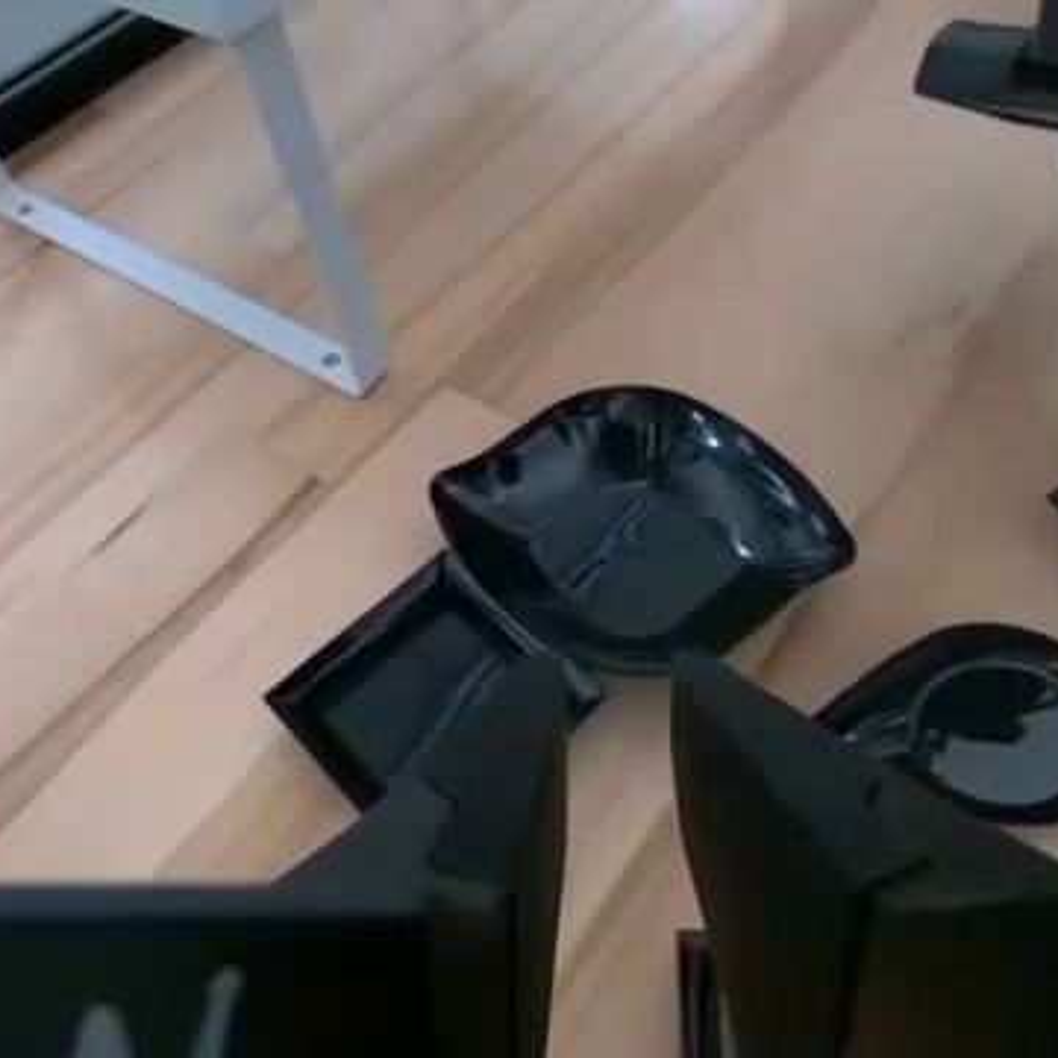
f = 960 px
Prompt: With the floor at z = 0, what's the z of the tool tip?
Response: 133 mm.

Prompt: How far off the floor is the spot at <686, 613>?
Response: 20 mm.

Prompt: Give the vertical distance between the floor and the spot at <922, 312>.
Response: 0 mm.

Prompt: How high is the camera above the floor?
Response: 236 mm.

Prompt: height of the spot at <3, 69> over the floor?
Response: 21 mm.

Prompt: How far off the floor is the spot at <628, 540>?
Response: 19 mm.

